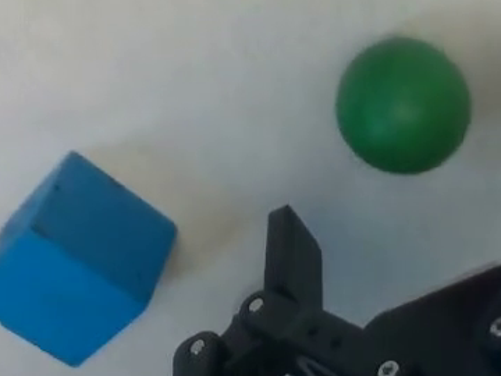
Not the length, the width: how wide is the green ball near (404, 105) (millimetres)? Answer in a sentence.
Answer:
To grasp the green ball near (404, 105), the gripper must open about 42 millimetres.
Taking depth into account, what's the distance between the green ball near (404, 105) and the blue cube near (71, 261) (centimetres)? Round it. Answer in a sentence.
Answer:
The green ball near (404, 105) and the blue cube near (71, 261) are 13 centimetres apart.
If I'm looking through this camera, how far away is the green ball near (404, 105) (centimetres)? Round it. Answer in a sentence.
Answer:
In camera coordinates, the green ball near (404, 105) has a depth of 25 centimetres.
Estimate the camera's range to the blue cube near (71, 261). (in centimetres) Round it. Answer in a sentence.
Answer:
Relative to the camera, the blue cube near (71, 261) sits at a depth of 29 centimetres.
